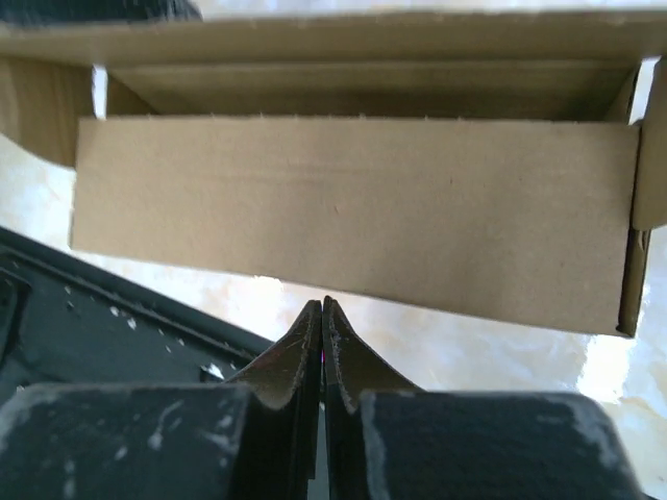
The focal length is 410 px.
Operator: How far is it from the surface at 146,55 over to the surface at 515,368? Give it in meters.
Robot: 0.187 meters
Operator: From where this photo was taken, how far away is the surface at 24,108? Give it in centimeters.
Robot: 13.1 centimeters
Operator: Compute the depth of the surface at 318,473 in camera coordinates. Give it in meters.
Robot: 0.092 meters
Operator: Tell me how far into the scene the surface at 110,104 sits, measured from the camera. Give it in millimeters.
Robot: 152 millimeters
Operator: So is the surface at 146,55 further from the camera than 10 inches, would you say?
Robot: no
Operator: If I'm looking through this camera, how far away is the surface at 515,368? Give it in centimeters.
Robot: 18.0 centimeters
